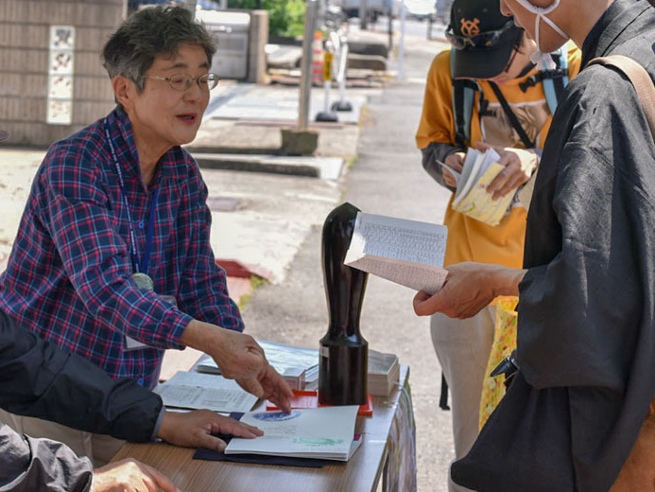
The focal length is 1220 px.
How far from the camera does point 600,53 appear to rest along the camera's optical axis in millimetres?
2505

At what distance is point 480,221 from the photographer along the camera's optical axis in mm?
4079

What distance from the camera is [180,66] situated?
331cm

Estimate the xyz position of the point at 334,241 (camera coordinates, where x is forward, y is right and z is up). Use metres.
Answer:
(3.20, 0.02, 0.01)

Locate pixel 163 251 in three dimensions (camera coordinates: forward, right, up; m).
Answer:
(3.42, -0.46, -0.01)

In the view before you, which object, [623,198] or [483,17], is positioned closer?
[623,198]

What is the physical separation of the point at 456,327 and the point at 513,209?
47 cm

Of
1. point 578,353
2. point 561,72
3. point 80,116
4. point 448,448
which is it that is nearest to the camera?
point 578,353

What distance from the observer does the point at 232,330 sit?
3.19m

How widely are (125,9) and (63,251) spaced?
10066 millimetres

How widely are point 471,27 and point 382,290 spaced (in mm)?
5221

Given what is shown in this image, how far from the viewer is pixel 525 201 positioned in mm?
4009

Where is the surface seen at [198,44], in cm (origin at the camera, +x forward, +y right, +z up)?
(336, -36, 55)

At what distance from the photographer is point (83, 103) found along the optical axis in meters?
12.6

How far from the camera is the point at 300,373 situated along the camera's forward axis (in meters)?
3.47

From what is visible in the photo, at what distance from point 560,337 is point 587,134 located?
378 millimetres

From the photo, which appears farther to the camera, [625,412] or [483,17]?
[483,17]

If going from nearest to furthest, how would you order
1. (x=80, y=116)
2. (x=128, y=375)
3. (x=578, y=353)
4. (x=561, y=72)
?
(x=578, y=353) < (x=128, y=375) < (x=561, y=72) < (x=80, y=116)

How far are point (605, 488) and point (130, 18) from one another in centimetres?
183

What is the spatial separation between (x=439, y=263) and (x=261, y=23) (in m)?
19.3

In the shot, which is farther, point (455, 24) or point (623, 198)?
point (455, 24)

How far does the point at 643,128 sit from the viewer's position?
90.9 inches

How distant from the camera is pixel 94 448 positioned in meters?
3.26
